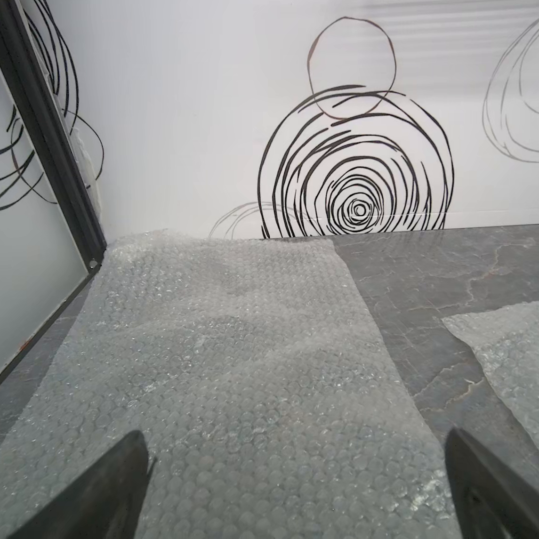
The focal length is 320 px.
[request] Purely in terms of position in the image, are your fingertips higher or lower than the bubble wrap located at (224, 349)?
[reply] Lower
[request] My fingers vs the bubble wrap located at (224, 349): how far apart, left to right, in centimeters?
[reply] Left: 6.3 centimeters
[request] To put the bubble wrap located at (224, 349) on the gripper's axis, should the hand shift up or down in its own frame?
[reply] Down
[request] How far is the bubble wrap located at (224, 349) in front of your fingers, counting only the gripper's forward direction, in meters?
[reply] 0.157 meters
